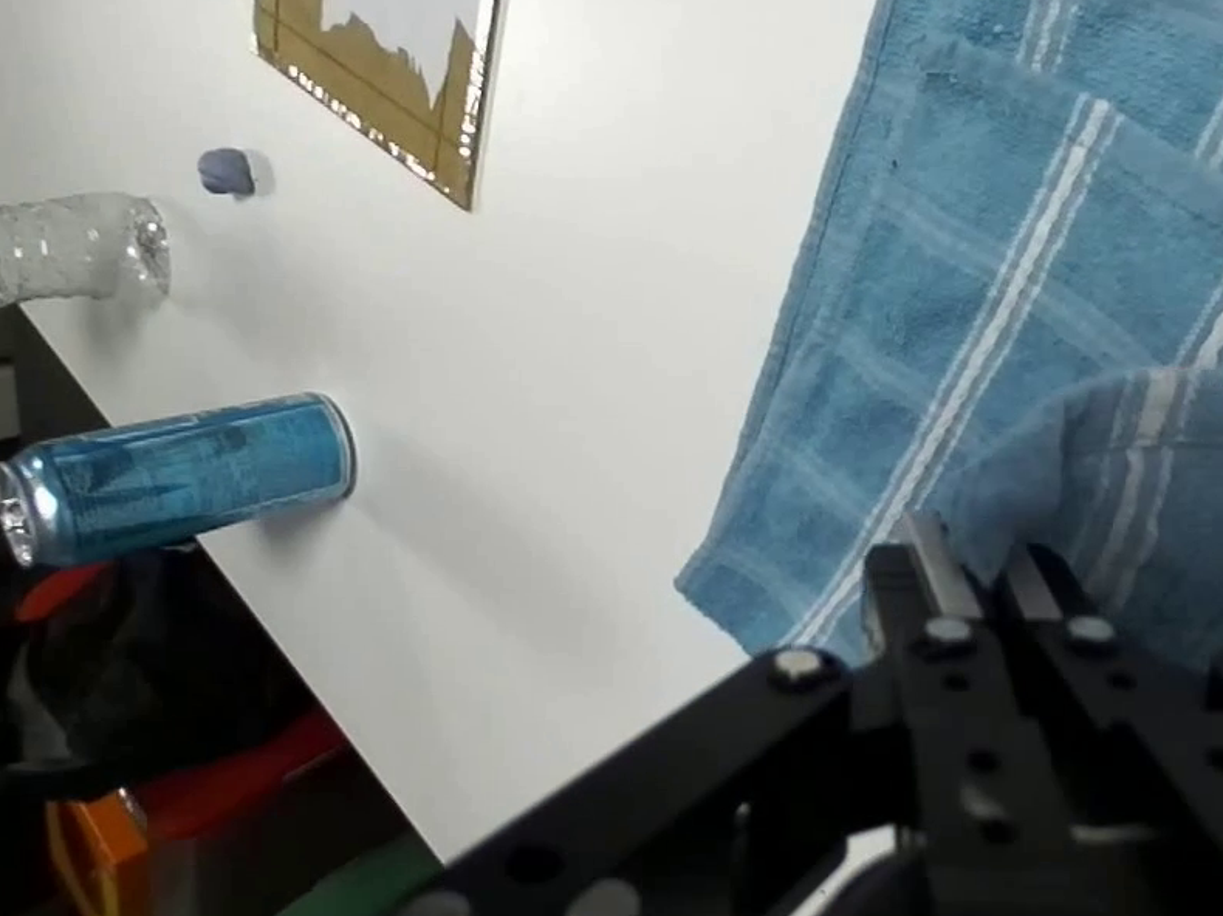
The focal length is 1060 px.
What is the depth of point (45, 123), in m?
0.839
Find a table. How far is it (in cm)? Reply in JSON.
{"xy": [582, 410], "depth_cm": 46.2}
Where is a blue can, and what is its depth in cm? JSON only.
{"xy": [186, 480], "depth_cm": 55.2}
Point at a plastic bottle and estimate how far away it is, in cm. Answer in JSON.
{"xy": [41, 251], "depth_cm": 68.7}
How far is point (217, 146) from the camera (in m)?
0.643
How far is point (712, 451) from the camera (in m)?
0.413
